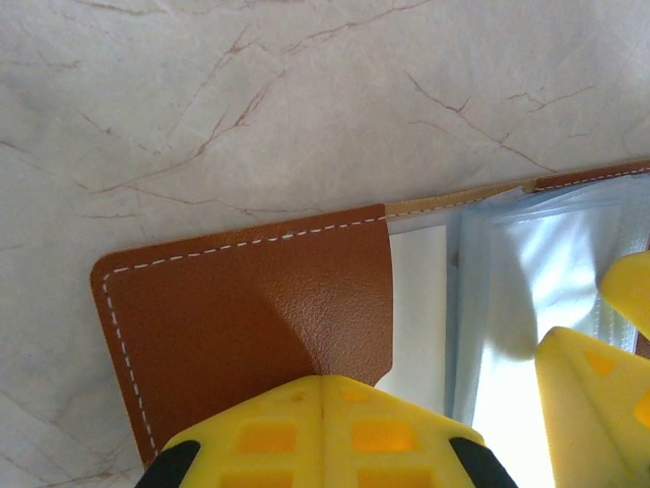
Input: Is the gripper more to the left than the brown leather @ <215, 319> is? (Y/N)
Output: N
